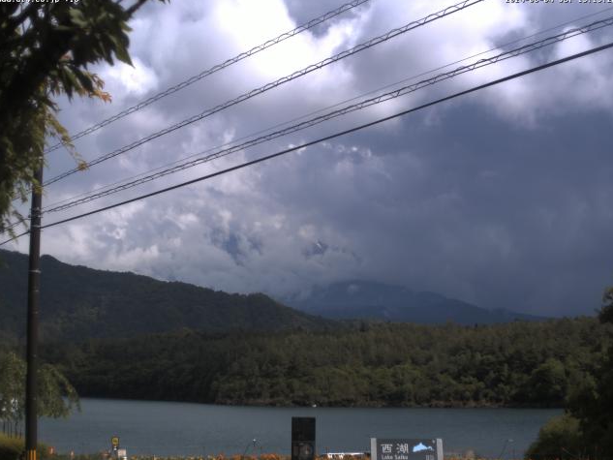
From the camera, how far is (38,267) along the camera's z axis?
15918 mm

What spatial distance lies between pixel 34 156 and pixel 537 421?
67.9 metres

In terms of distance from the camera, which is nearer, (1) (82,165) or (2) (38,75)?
(2) (38,75)

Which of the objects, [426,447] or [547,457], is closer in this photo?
[426,447]

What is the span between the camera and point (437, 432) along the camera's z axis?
2316 inches

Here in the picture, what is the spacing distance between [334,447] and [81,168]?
3824 centimetres

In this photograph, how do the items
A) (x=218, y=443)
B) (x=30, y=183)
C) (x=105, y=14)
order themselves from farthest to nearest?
(x=218, y=443) > (x=30, y=183) > (x=105, y=14)

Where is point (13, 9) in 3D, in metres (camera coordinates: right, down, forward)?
(-2.59, -1.95, 7.27)

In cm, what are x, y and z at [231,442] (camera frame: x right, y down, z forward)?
(-448, 1275, 4964)

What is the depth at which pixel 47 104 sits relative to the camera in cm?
778

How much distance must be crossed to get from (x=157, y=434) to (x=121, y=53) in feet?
177

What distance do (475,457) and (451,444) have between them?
1273 inches

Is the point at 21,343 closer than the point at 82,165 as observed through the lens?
No

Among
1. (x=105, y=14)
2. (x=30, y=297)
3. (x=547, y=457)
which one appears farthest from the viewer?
(x=547, y=457)

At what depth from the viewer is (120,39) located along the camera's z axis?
630cm

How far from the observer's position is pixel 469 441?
50.7m

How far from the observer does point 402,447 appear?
13.3 meters

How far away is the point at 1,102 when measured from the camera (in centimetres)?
672

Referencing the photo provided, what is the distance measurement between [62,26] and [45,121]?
3028 mm

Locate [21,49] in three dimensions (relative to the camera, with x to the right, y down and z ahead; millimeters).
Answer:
(-2488, -1574, 7215)

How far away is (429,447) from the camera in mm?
13329

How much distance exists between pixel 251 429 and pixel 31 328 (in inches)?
1884

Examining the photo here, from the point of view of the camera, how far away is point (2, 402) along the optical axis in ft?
74.7
